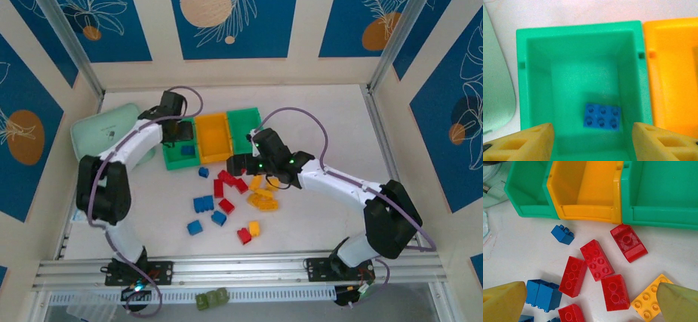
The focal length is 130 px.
The spot at pixel (530, 244) and the yellow lego at (647, 302): which one is nearer to the camera?
Answer: yellow lego at (647, 302)
I need to know which is nearer the camera, the spot at pixel (549, 306) or the spot at pixel (523, 196).
Answer: spot at pixel (549, 306)
I'm wondering how far the spot at pixel (523, 196) is from the spot at pixel (549, 306). Use m. Digits only.
Answer: 0.242
The spot at pixel (570, 246) — depth? Use m. Digits only.
Answer: 0.267
What's the spatial distance between the yellow lego at (647, 302) and the spot at pixel (545, 236)? Use m. Digits only.
Answer: 0.238
Which is the far one, the spot at pixel (545, 236) or the spot at pixel (694, 277)?
Answer: spot at pixel (545, 236)
Quick one: depth of the spot at pixel (597, 214)? Use m. Digits only.
Answer: 0.213
What distance is there between the spot at pixel (570, 246) and the spot at pixel (530, 244)? Use m. Digits only.
Answer: 0.116
